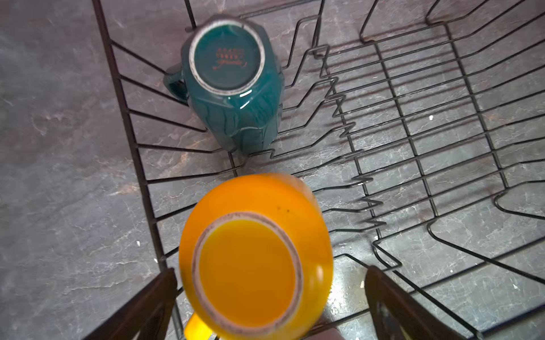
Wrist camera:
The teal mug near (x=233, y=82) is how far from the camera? About 11.7cm
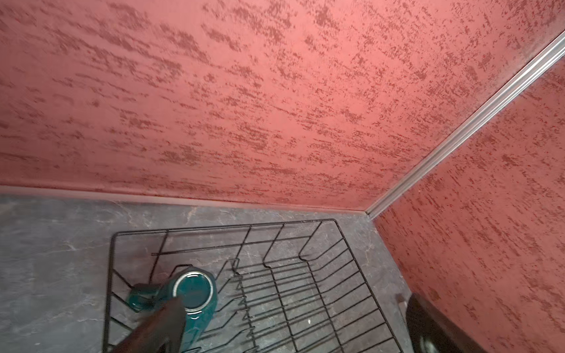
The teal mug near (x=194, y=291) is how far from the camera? About 28.9cm
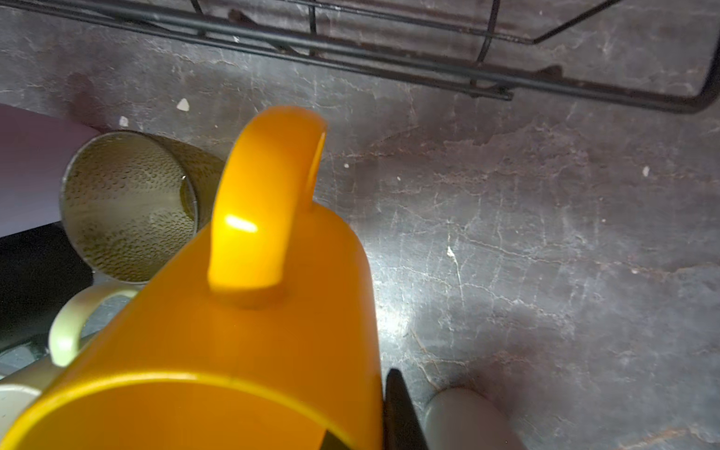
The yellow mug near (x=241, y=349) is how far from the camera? About 6.5cm
